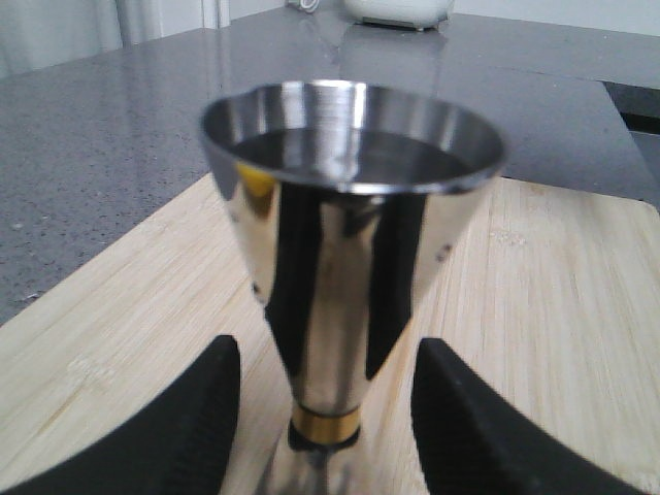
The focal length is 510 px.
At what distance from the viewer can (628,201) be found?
333mm

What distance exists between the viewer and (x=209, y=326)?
0.20 m

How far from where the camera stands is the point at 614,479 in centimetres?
6.7

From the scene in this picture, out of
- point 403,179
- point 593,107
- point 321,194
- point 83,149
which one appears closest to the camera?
point 321,194

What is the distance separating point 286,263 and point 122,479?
0.04m

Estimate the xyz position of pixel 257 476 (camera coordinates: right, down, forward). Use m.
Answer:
(-0.022, 0.074, 0.152)

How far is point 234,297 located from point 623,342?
0.539 ft

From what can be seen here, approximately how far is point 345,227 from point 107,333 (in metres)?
0.16

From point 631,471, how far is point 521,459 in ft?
0.39

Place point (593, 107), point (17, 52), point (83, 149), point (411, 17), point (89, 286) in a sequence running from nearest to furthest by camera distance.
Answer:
point (89, 286), point (83, 149), point (17, 52), point (593, 107), point (411, 17)

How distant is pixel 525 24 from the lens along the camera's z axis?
1.16 m

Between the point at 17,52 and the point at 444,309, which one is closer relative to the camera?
the point at 444,309

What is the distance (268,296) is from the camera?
8.7cm

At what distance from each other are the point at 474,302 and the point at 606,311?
0.194 feet

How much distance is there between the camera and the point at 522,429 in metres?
0.08

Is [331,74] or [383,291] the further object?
[331,74]

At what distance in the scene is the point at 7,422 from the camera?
6.34 inches

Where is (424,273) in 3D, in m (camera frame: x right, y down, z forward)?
(0.015, 0.007, 0.080)

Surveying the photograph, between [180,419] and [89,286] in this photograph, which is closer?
[180,419]

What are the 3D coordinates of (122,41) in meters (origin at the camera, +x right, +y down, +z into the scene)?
(-0.280, -0.248, 0.690)

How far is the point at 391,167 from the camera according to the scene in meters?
0.10

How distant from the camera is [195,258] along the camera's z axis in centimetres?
24.4

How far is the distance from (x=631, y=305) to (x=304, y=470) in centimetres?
18.5
